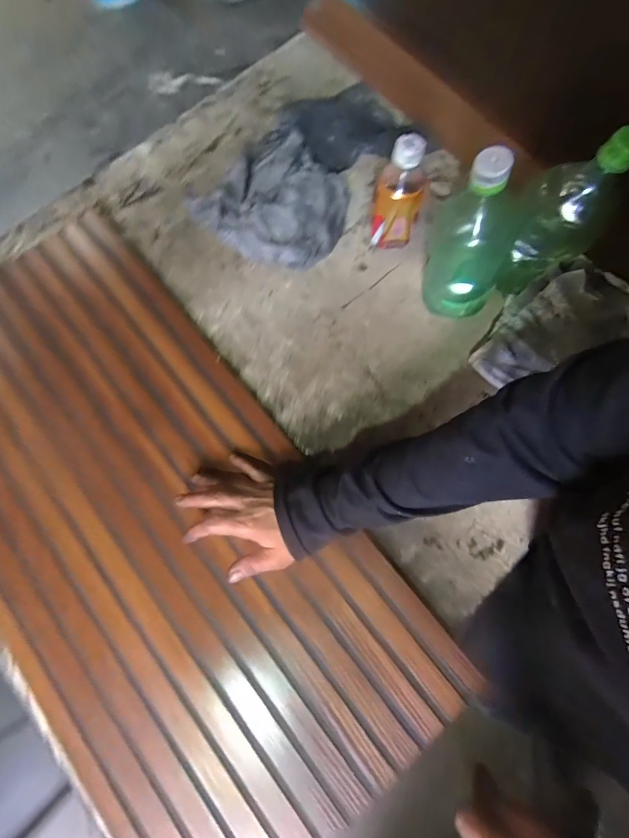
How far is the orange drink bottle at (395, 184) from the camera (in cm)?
46.2
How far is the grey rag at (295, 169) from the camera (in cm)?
54.2
